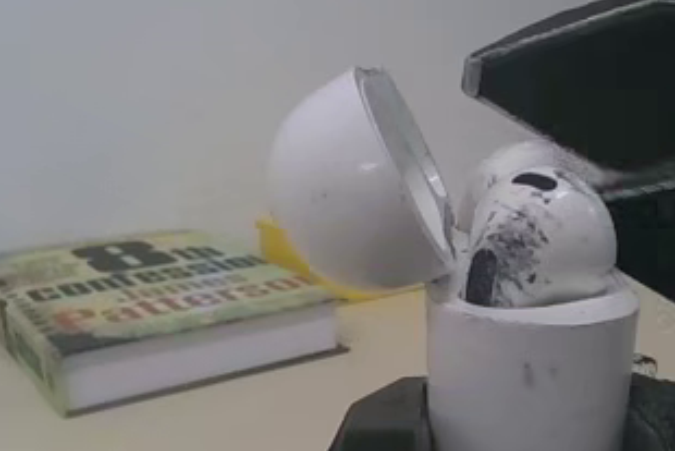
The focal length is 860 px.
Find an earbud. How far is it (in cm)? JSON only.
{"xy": [543, 245], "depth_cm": 7.6}
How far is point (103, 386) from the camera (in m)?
0.422
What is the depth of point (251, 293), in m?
0.503
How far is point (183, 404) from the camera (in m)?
0.433
